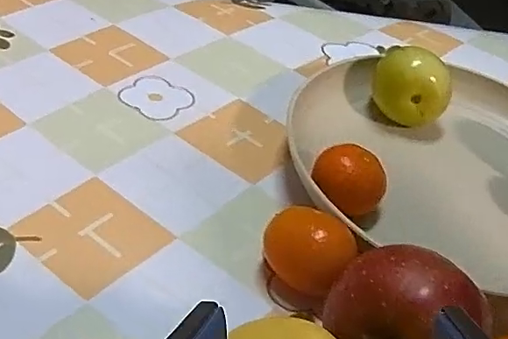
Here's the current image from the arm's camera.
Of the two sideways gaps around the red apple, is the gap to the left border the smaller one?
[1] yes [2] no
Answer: 2
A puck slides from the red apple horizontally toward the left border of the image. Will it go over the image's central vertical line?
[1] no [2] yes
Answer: 2
